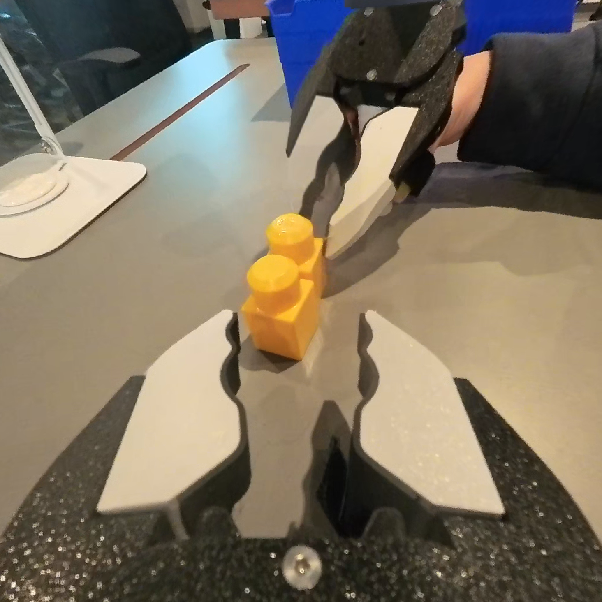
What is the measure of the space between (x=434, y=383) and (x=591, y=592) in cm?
4.8

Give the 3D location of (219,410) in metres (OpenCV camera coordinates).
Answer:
(-0.020, 0.027, 0.079)

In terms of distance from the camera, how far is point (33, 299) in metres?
0.27

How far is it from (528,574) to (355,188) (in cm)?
18.9

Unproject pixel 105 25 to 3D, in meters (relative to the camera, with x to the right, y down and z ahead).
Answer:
(-0.549, -0.765, 1.022)

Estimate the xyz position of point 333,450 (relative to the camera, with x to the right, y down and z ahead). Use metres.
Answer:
(0.017, 0.076, 0.160)

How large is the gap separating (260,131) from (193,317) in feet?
0.96

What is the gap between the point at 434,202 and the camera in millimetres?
290

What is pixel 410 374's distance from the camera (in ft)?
0.30

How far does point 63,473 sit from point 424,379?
88 mm

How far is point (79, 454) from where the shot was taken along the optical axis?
0.220 feet

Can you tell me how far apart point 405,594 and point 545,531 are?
0.03 m

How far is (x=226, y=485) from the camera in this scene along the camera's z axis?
0.217 ft

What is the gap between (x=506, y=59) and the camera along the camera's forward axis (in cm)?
23.8

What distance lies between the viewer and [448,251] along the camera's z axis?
0.816 ft

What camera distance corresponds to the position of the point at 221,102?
0.52 m

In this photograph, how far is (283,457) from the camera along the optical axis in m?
0.16
